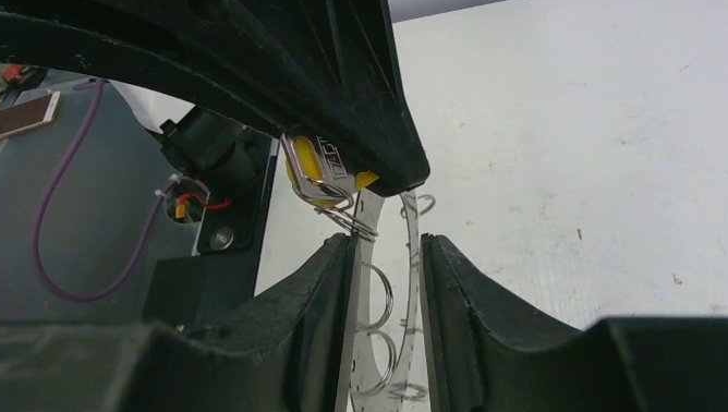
Query: hey which is further back, the point at (633, 263) or the phone at (15, 117)
Result: The phone at (15, 117).
Query: How much more distant from the viewpoint is the point at (498, 23) than the point at (674, 242)?
Result: 223 millimetres.
Query: is the camera less than 200 millimetres away from the point at (102, 22)
(Y/N)
Result: Y.
Query: How far away from the viewer does the point at (675, 96) sit?
Result: 501 millimetres.
Query: the camera and the point at (488, 174) more than 310 millimetres apart? (Y/N)
Result: Y.
